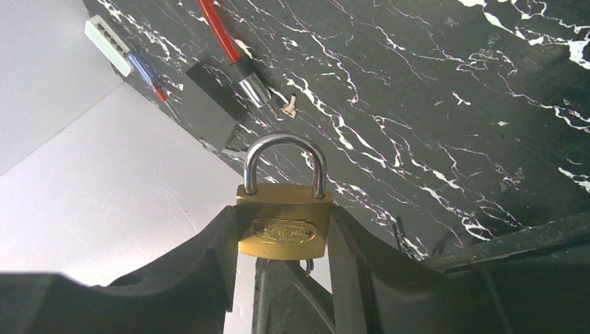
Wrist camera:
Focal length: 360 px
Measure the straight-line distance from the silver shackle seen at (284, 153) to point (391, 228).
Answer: 19.1 cm
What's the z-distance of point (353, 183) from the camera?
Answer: 47.7 cm
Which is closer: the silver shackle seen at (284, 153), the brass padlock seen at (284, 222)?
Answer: the brass padlock
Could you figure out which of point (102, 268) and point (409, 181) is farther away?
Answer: point (102, 268)
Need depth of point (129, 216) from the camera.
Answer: 73.4 cm
